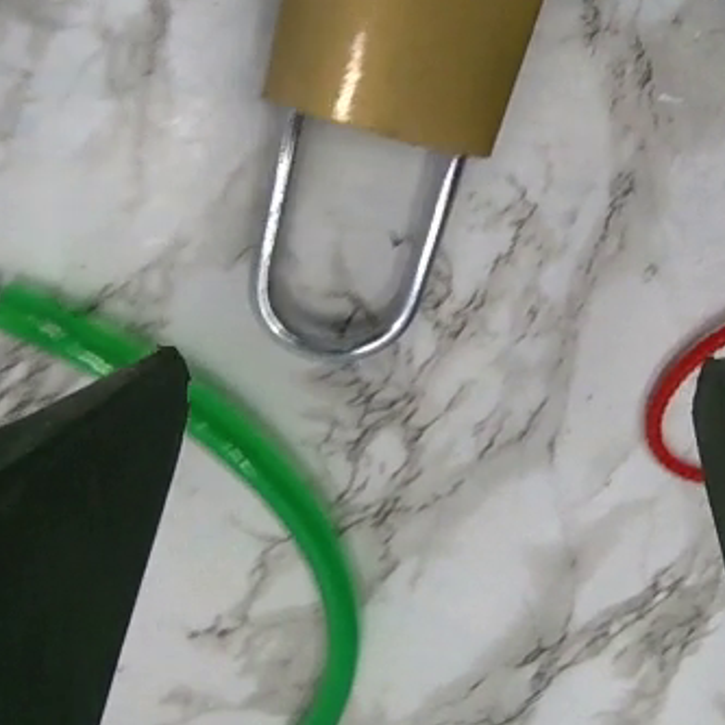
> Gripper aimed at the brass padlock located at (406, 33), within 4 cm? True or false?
True.
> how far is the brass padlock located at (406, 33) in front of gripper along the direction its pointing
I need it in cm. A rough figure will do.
About 8 cm.
